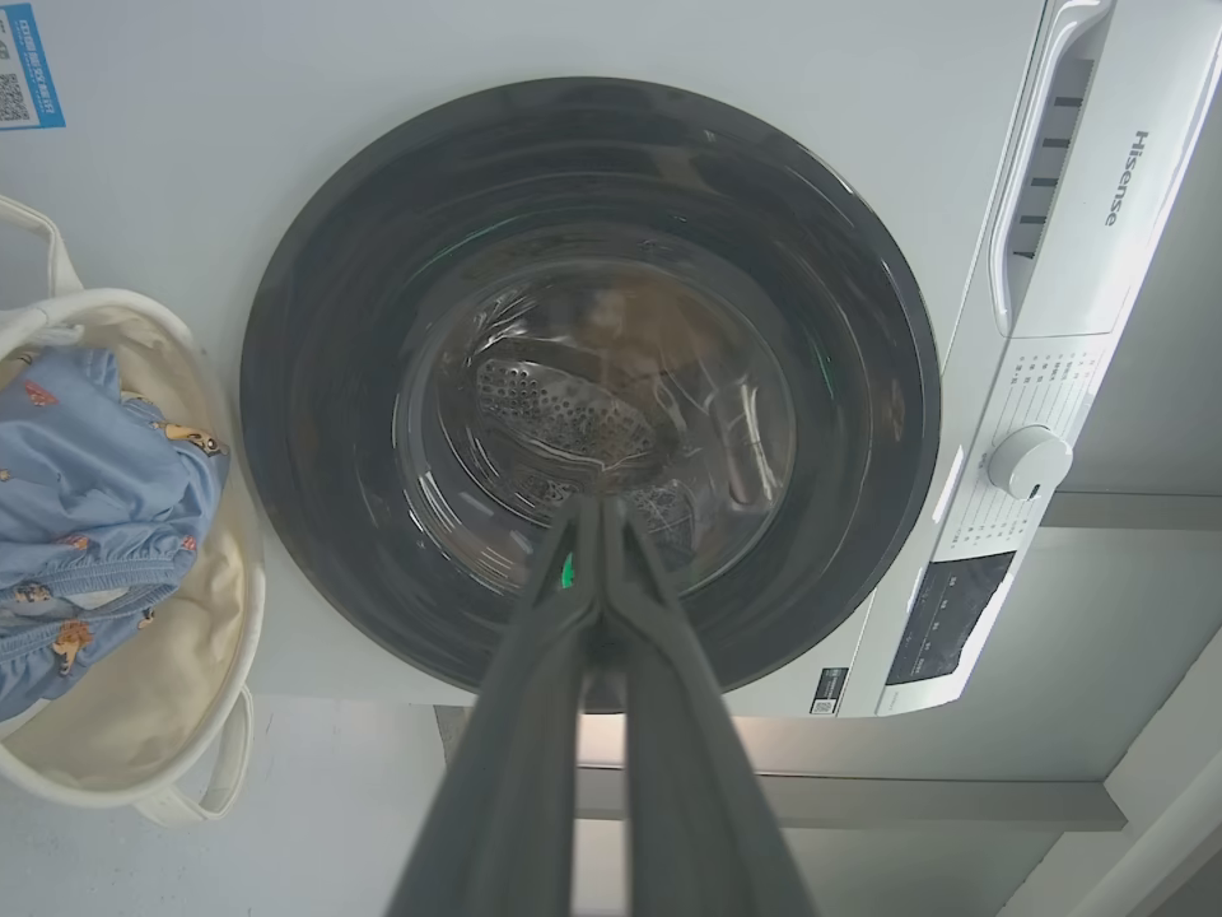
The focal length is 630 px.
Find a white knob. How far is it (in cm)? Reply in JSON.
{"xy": [1027, 462], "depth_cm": 45.8}
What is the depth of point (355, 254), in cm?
39.4
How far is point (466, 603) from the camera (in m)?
0.54
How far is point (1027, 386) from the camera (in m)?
0.45
